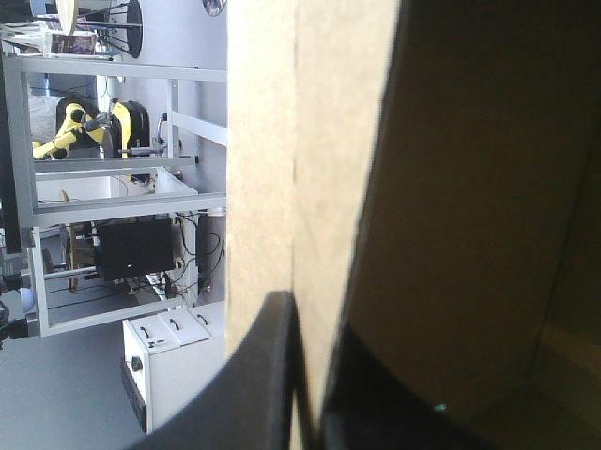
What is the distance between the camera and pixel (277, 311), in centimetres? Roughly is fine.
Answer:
About 10 centimetres.
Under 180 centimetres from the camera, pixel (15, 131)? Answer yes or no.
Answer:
yes
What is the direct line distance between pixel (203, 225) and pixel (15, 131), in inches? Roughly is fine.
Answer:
It's about 60 inches.
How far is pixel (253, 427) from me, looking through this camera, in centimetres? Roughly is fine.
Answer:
About 6 centimetres from the camera.
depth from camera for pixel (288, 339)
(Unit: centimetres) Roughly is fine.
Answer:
I'd say 9 centimetres.
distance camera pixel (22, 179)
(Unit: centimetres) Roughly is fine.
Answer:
Estimated at 127 centimetres.
